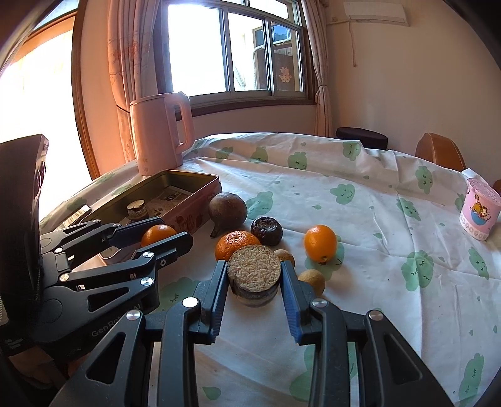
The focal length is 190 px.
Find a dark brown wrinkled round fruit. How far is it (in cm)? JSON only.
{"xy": [265, 228], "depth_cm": 21.1}
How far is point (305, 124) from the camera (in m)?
2.011
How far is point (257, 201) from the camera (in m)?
0.300
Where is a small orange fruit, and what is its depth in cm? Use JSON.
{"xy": [159, 232], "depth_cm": 14.6}
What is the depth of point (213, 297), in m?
0.082
